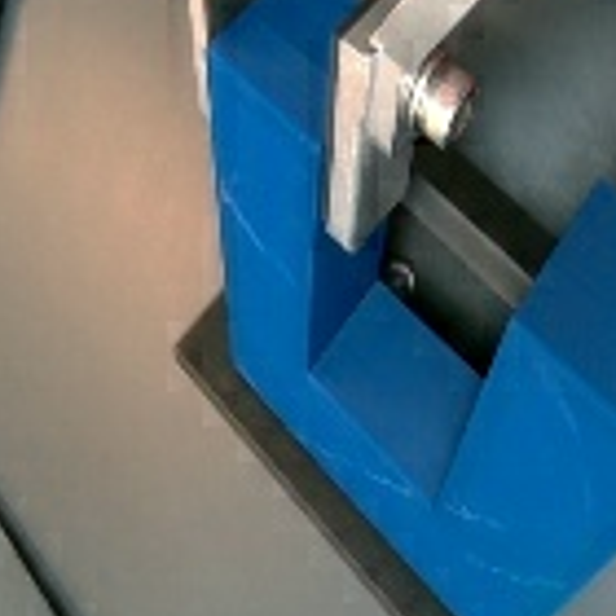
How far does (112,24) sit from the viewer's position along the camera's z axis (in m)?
0.26

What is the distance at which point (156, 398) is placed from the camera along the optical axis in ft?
0.91

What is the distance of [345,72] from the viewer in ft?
0.37

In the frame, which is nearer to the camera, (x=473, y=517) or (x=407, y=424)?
(x=473, y=517)

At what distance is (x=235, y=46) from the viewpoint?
0.443 feet

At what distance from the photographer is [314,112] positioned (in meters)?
0.13

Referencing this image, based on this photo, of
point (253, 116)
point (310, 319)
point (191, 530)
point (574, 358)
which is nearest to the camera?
point (574, 358)

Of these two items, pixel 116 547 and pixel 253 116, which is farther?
pixel 116 547

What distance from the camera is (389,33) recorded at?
10.8cm

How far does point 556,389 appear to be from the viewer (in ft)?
0.36

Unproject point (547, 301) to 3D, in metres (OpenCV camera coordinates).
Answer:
(0.038, -0.001, 0.112)

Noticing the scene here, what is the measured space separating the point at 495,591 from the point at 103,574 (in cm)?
20.4

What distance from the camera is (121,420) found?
0.29 meters

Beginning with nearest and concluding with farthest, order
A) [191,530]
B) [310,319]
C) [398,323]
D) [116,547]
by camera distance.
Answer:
[310,319] → [398,323] → [191,530] → [116,547]

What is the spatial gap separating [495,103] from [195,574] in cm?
18.0

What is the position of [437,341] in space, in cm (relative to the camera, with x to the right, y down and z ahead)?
(3.4, 0.6, 18.5)

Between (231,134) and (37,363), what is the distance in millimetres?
201

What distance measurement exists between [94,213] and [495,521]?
0.642ft

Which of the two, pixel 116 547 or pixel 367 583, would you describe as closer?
pixel 367 583

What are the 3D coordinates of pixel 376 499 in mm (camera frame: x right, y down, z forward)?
(18, 38, 186)

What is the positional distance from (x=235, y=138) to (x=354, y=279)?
0.153 ft

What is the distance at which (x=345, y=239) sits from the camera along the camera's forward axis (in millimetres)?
132

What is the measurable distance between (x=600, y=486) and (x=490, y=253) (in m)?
0.06
